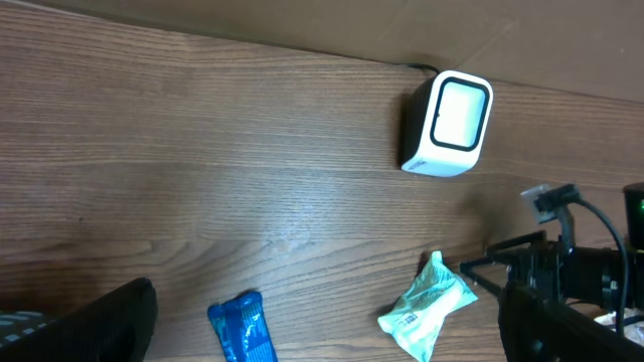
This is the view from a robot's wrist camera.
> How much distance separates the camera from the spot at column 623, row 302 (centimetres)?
~30.7 cm
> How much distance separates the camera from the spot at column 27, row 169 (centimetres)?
~33.8 cm
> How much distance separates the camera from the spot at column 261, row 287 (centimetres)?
~38.5 cm
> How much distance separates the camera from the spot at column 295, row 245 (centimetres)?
~40.3 cm
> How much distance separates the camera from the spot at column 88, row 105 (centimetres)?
~36.3 cm
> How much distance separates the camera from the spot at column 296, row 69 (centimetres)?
~44.0 cm
